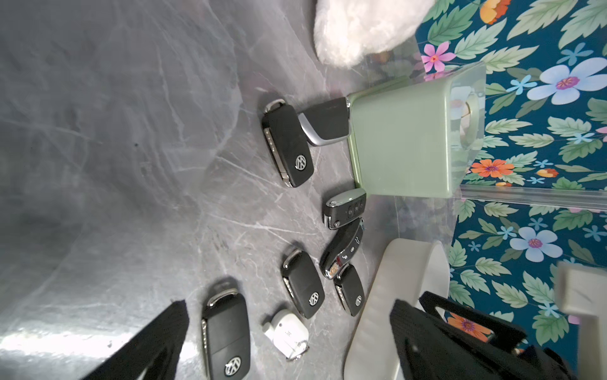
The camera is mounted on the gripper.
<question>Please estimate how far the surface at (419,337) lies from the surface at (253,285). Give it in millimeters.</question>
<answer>roughly 134 millimeters</answer>
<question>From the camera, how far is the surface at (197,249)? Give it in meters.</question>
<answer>roughly 0.148 meters</answer>
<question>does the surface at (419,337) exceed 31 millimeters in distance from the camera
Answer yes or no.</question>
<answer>yes</answer>
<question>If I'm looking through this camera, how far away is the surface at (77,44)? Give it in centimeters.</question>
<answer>roughly 10.3 centimeters</answer>
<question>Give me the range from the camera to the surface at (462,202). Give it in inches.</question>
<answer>roughly 28.2 inches</answer>
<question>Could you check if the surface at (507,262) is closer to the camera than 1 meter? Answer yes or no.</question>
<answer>yes</answer>
